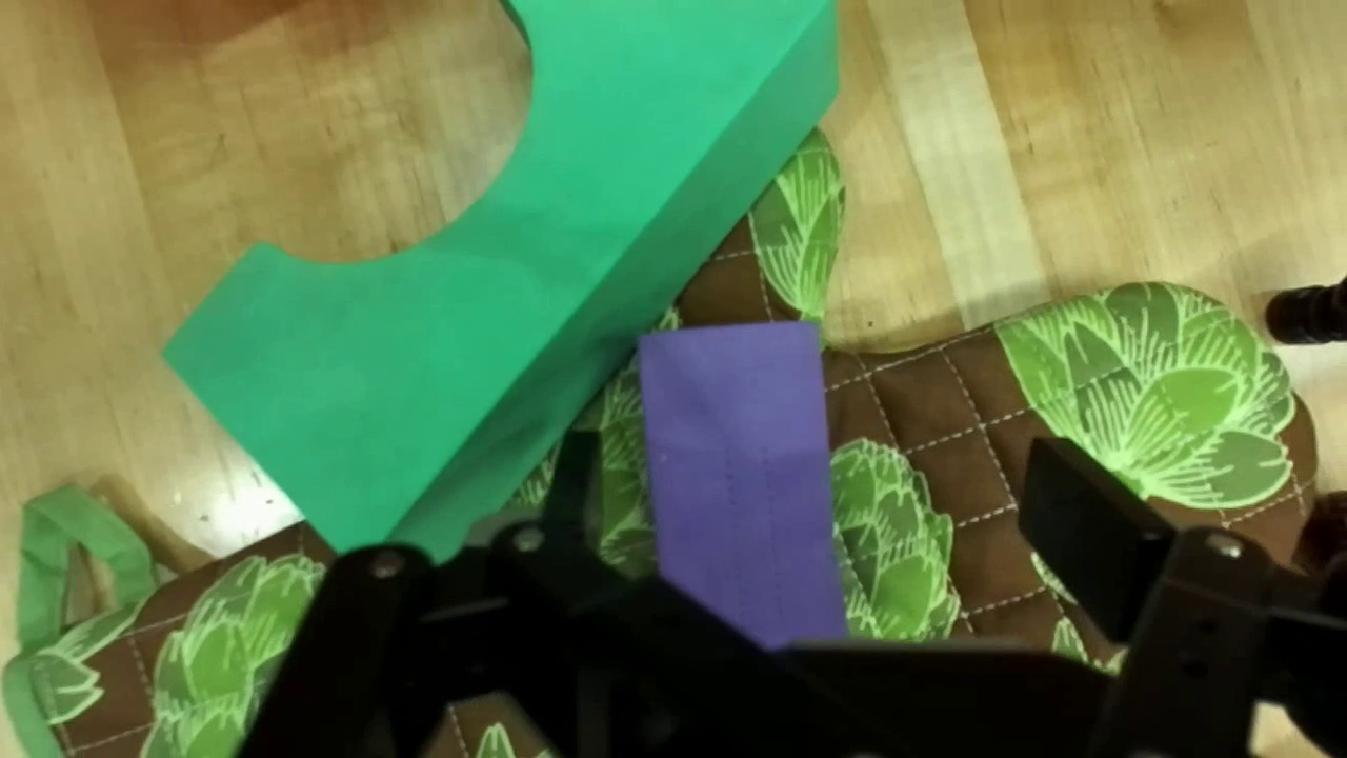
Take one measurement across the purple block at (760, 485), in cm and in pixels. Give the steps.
Physical span ≈ 3.7 cm
Opposite edges: (651, 496), (829, 479)
Apparent span = √((829 − 651)² + (496 − 479)²) = 179 px
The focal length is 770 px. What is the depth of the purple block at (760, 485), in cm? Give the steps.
Depth = focal length × physical span / apparent span = 770 × 3.7 / 179 = 15.9 cm
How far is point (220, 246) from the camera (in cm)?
21.6
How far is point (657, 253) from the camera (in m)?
0.175
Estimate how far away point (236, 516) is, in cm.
21.7
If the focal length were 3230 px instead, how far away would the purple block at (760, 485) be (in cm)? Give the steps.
Depth = focal length × physical span / apparent span = 3230 × 3.7 / 179 = 66.8 cm
